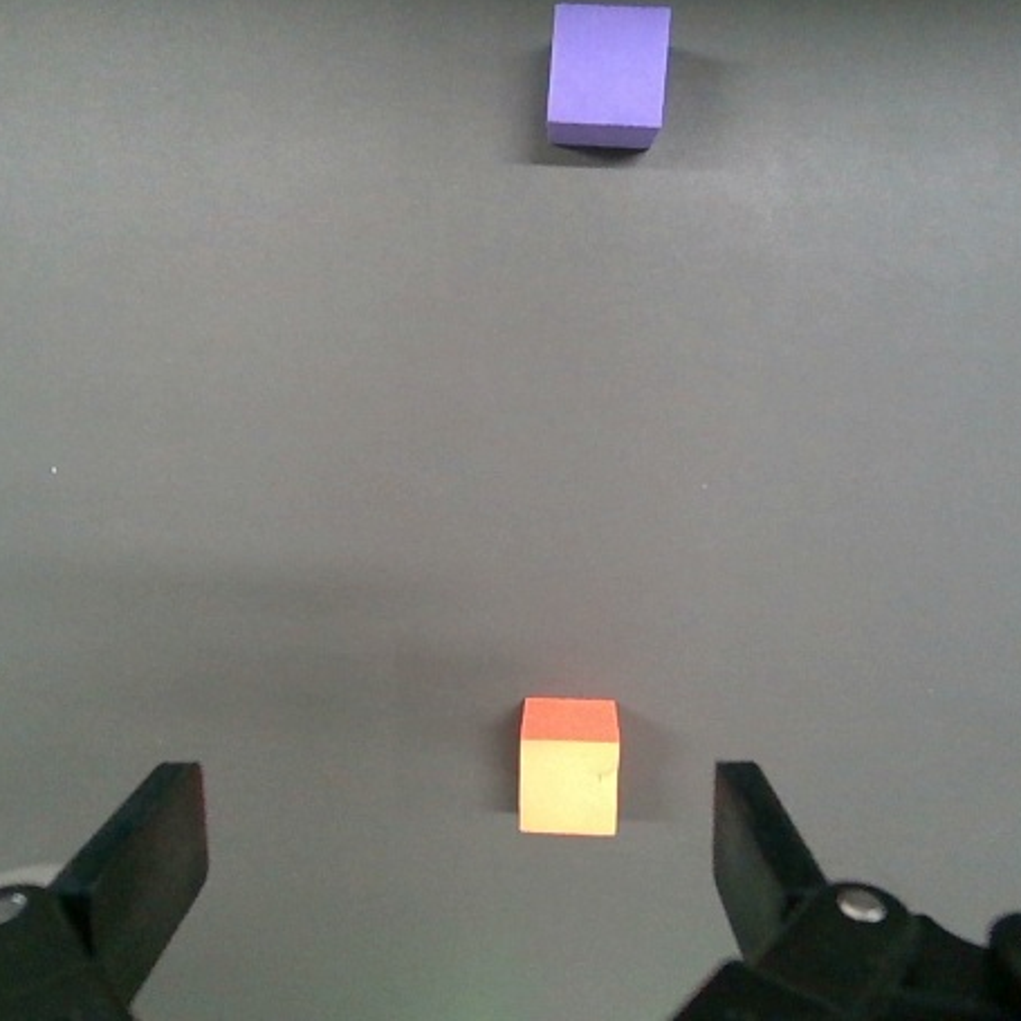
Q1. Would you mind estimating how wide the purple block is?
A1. Approx. 62 mm.

